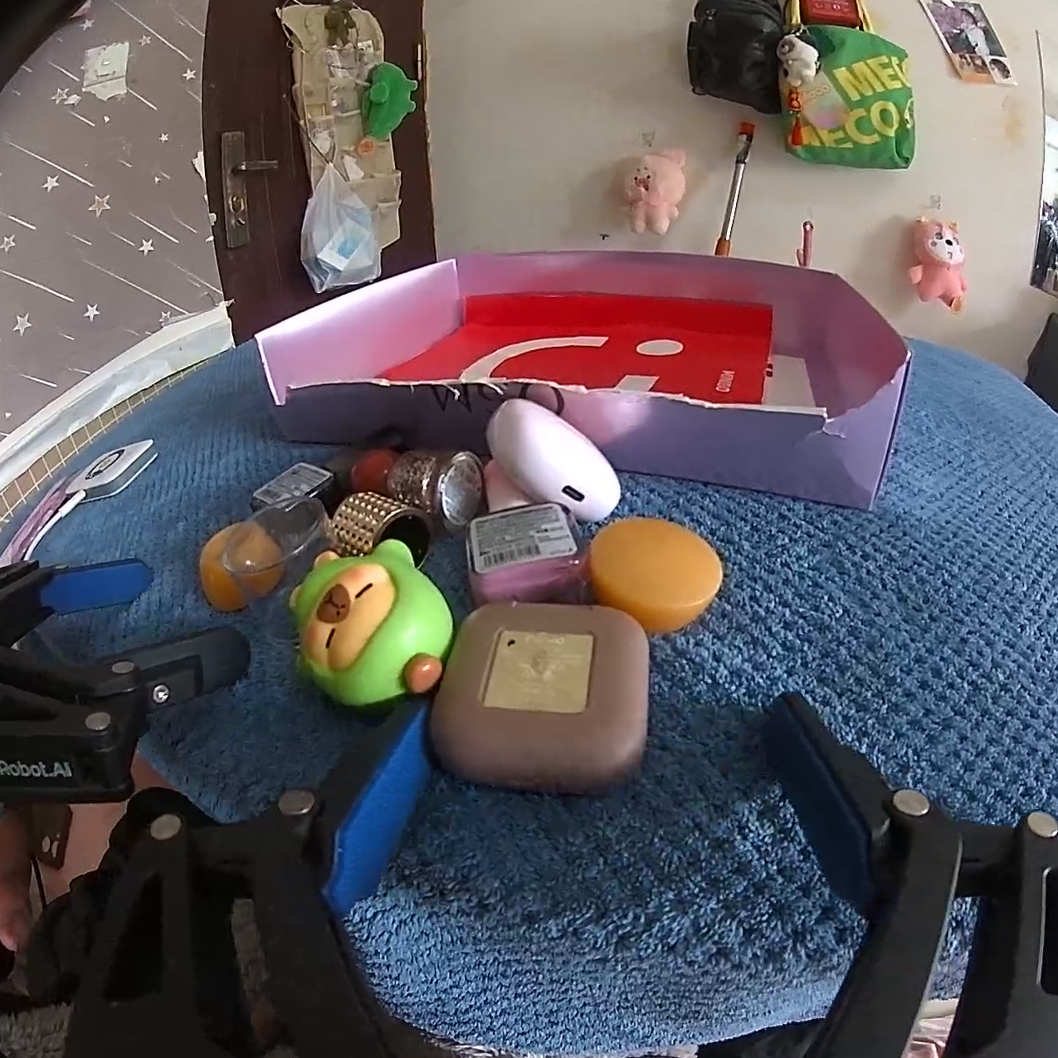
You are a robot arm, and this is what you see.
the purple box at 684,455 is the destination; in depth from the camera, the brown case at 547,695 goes farther
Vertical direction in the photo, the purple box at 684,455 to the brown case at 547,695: down.
